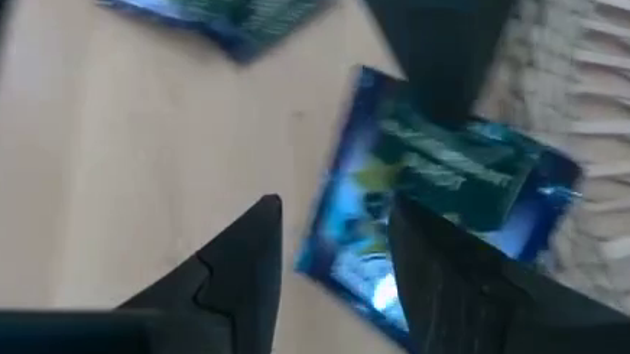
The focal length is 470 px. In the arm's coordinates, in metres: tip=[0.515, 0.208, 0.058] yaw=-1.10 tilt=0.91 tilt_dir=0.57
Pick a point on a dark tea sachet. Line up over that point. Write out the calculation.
Dark tea sachet: at (477, 172)
Spot straight below the gripper: (346, 299)
Gap right in the picture ≈ 0.035 m
Gap up in the picture ≈ 0.017 m
Picture right, in the arm's axes = (cos(yaw), sin(yaw)) = (cos(-1.10), sin(-1.10)) = (0.454, -0.891)
Picture up, in the arm's axes = (-sin(yaw), cos(yaw)) = (0.891, 0.454)
Move = gap right × picture right + gap up × picture up = 0.035 × (0.454, -0.891) + 0.017 × (0.891, 0.454) = (0.031, -0.023) m
Target = tip + move = (0.515, 0.208) + (0.031, -0.023) = (0.546, 0.185) m
Length of the move = √(0.031² + (-0.023)²) = 0.039 m
Lined up already (within 0.02 m)? 0.039 ≥ 0.02, so no
